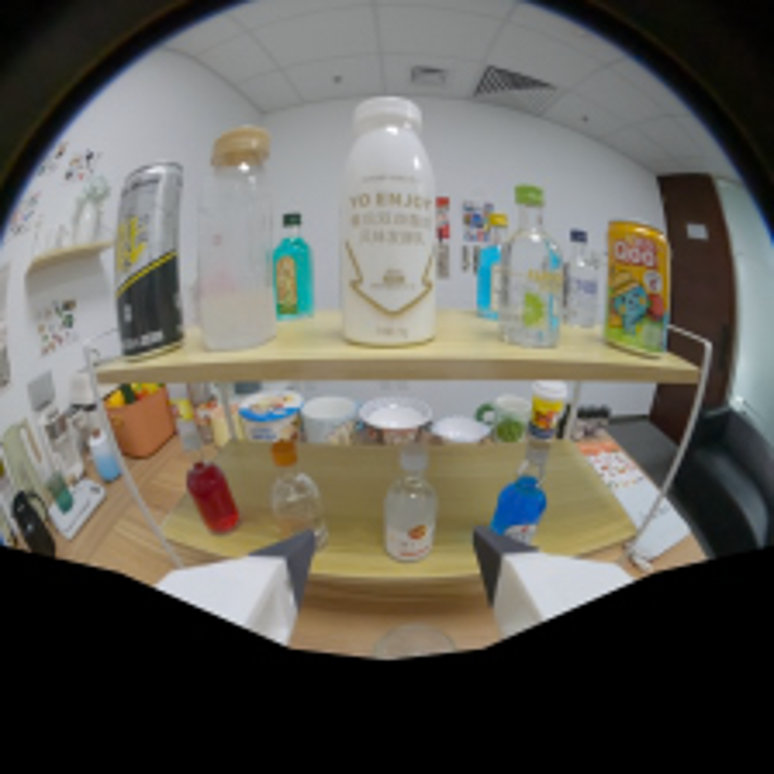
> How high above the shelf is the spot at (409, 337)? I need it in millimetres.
176
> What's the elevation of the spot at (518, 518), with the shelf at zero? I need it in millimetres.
44
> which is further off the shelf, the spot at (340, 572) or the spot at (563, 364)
spot at (563, 364)
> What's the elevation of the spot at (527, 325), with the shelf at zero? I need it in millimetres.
183
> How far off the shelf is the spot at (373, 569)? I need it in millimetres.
0
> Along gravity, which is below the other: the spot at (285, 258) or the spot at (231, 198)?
spot at (285, 258)
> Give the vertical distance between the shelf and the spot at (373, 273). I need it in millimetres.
207
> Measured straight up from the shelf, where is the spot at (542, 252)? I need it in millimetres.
224
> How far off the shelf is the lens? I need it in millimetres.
207
